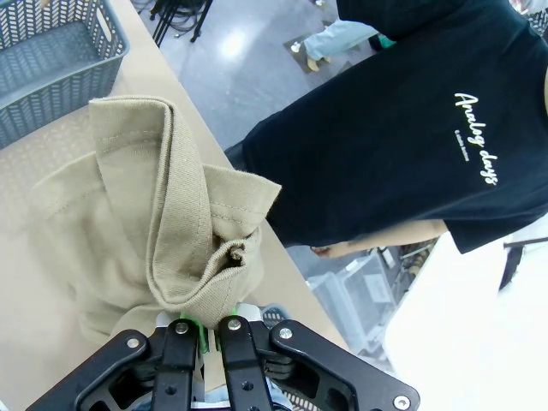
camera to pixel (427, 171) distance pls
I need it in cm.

It's about 41.3 centimeters away.

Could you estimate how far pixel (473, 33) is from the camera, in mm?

That's 307 millimeters.

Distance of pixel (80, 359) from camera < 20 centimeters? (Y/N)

N

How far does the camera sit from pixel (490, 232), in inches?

About 17.4 inches from the camera.

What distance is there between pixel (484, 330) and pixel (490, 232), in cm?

It comes to 100.4 centimeters.

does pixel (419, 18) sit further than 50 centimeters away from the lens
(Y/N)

N

